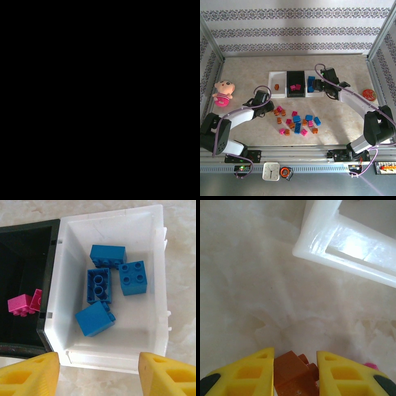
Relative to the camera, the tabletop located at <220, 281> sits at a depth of 10.1 cm.
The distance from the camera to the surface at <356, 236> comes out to 8.8 cm.
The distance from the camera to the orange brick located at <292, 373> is 8.1 cm.
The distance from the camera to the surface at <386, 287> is 15.4 cm.
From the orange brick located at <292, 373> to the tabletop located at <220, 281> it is 7.0 cm.
